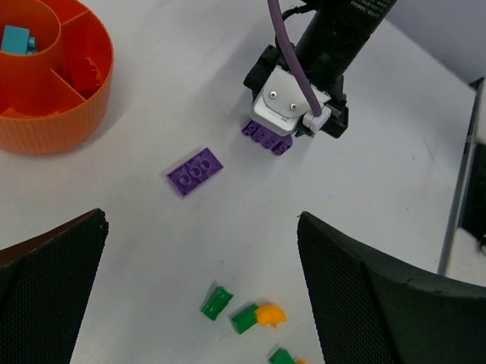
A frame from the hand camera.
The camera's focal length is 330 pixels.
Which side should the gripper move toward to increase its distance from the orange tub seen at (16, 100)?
right
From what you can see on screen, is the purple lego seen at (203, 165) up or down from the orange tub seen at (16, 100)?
down
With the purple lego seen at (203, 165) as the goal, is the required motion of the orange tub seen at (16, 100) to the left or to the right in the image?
right
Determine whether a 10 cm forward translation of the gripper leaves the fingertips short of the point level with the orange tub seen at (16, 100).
yes
